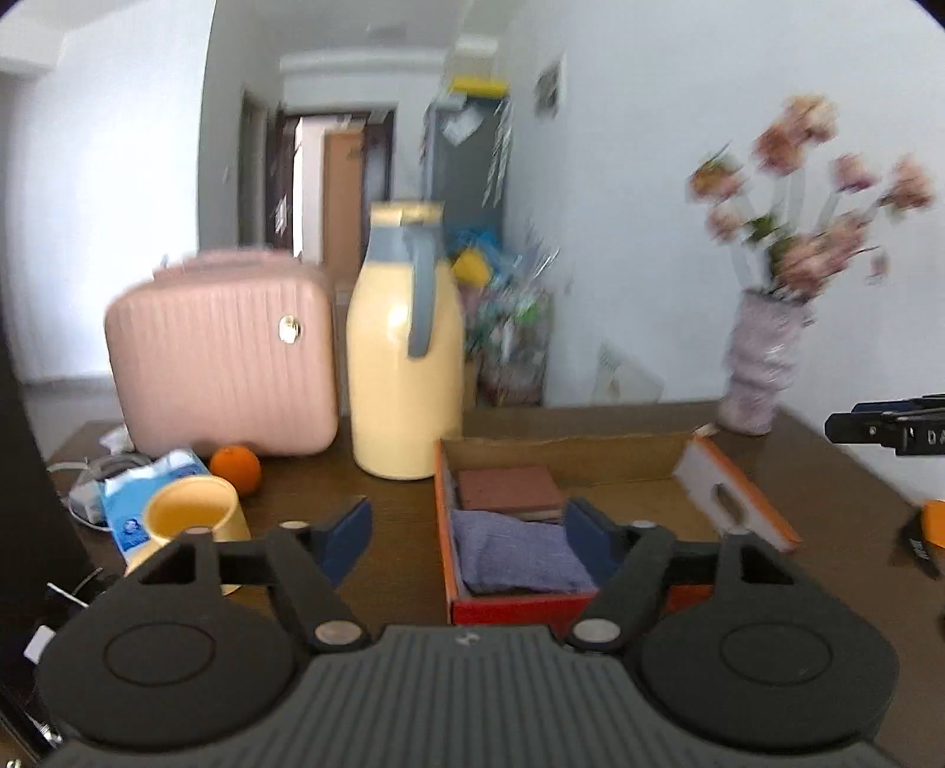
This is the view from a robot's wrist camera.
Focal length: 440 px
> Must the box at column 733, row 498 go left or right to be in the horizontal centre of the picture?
Left
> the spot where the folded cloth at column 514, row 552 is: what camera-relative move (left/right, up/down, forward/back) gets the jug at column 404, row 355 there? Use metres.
Right: 0.108 metres, then down: 0.179 metres, then back: 0.094 metres
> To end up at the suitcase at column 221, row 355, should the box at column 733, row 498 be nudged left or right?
Left
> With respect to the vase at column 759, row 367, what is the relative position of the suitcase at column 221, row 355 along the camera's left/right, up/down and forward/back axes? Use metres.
Left: 0.770 metres, then up: 0.000 metres, then back: 0.165 metres
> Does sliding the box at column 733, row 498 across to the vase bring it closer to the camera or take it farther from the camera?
Farther
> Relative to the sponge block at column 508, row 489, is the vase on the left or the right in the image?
Right
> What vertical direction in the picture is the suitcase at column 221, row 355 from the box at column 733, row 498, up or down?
Up
